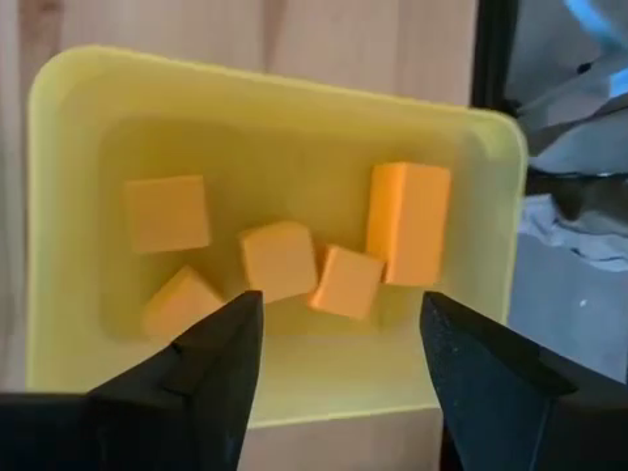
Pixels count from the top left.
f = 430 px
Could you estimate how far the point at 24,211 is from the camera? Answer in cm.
18.2 centimetres
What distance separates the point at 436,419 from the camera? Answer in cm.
27.1 centimetres
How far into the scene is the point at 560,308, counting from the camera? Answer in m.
1.497 metres
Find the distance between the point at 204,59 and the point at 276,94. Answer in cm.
6.3 centimetres
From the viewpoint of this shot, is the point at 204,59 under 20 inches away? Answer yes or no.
yes
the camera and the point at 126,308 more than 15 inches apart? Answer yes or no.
no
